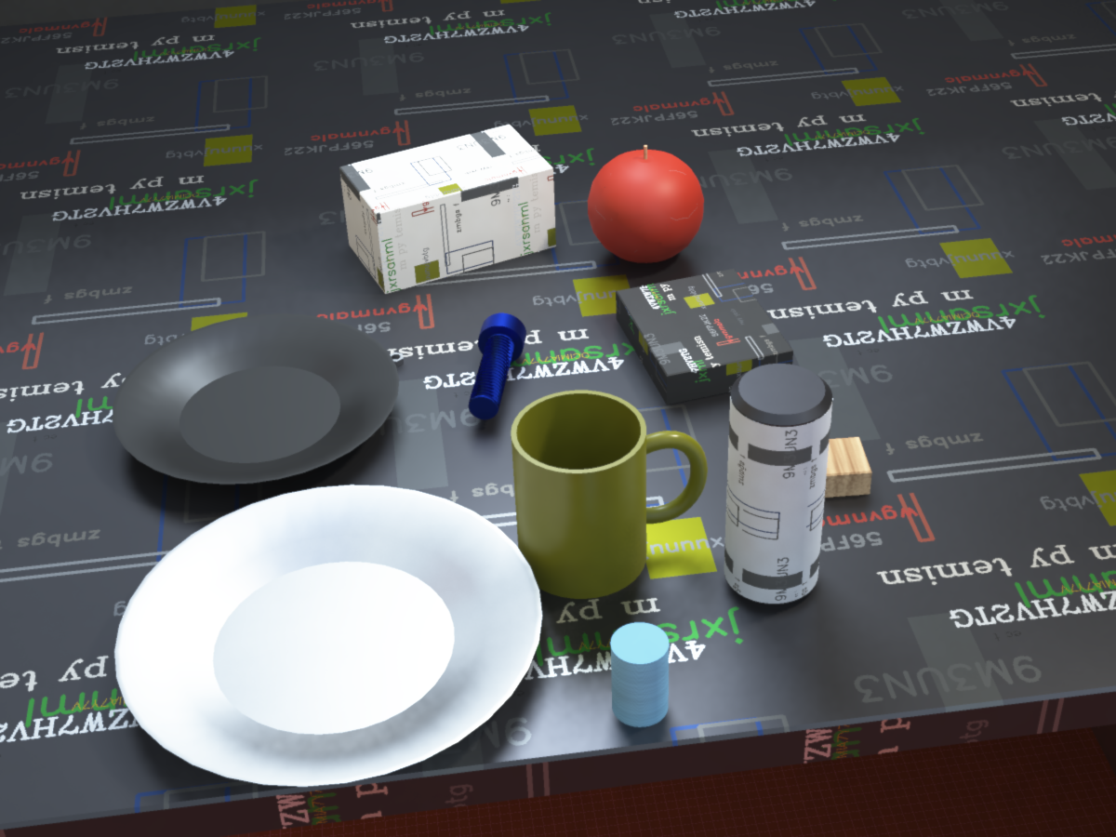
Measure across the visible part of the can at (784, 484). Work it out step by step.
Actual size ≈ 5.2 cm
Edge pixels: (727, 482), (825, 486)
Apparent size = √((825 - 727)² + (486 - 482)²) = 98 px
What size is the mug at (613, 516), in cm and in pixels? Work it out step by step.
Actual size ≈ 11.2 cm
Edge pixels: (605, 394), (618, 591)
Apparent size = √((618 - 605)² + (591 - 394)²) = 197 px
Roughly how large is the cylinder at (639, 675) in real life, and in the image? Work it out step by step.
Actual size ≈ 5.5 cm
Edge pixels: (639, 622), (639, 726)
Apparent size = 726 - 622 = 104 px
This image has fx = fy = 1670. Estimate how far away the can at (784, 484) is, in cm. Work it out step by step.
Depth = focal length · actual size / apparent size = 1670 · 5.2 / 98 = 88.6 cm
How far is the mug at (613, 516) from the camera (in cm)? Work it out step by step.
Depth = focal length · actual size / apparent size = 1670 · 11.2 / 197 = 94.9 cm
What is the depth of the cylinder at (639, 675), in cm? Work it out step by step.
Depth = focal length · actual size / apparent size = 1670 · 5.5 / 104 = 88.3 cm
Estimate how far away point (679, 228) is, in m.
1.184
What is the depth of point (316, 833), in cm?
176.1
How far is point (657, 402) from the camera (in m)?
1.090
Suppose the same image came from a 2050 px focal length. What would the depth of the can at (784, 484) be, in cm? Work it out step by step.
Depth = focal length · actual size / apparent size = 2050 · 5.2 / 98 = 108.8 cm
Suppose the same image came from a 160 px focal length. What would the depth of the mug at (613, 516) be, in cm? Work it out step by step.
Depth = focal length · actual size / apparent size = 160 · 11.2 / 197 = 9.1 cm
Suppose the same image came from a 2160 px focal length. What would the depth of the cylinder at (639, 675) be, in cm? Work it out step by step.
Depth = focal length · actual size / apparent size = 2160 · 5.5 / 104 = 114.2 cm
